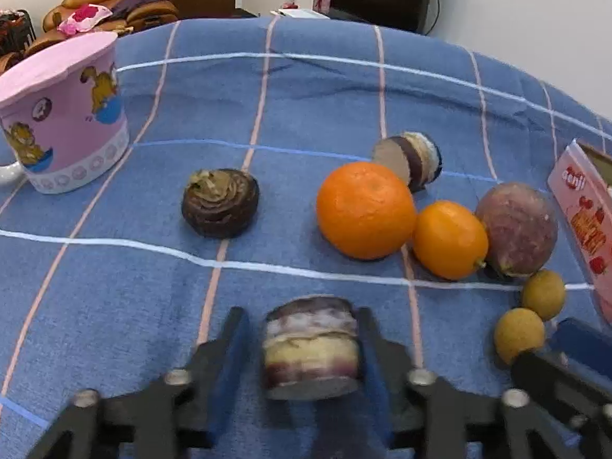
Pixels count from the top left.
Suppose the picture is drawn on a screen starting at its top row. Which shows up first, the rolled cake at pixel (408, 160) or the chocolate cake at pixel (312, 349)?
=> the rolled cake
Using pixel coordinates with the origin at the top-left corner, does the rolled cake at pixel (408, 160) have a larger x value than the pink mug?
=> yes
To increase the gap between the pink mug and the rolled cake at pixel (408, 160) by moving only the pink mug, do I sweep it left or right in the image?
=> left
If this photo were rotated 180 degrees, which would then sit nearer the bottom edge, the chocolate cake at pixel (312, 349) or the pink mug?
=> the pink mug
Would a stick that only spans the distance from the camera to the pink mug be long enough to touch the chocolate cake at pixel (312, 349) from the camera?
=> yes
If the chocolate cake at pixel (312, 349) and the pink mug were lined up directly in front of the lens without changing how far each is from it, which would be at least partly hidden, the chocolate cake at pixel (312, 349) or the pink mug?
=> the pink mug
